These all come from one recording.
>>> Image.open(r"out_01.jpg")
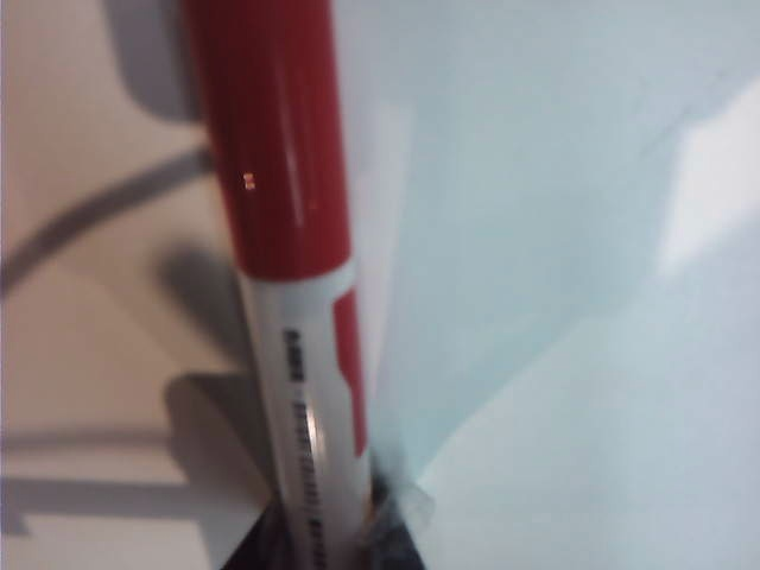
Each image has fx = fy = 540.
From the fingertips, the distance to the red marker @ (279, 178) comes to 58mm.
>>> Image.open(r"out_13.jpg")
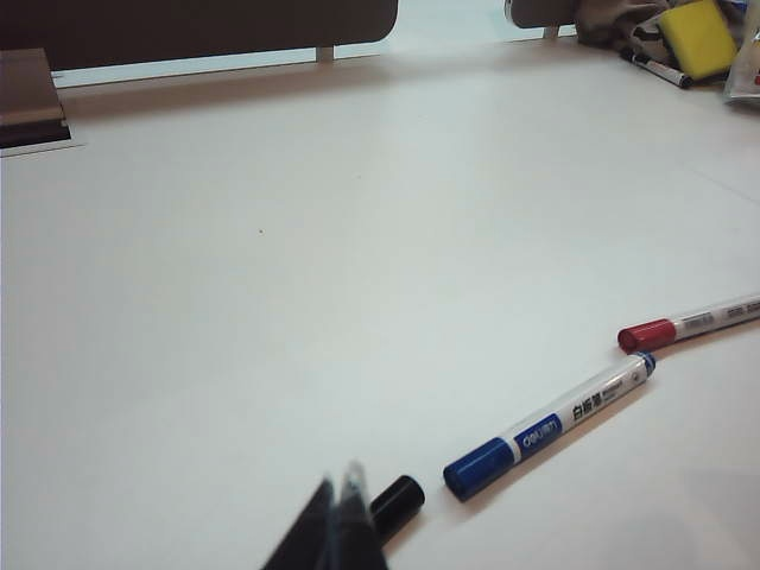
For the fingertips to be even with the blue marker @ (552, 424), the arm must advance 133mm.
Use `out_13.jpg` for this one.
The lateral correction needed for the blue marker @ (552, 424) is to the right.
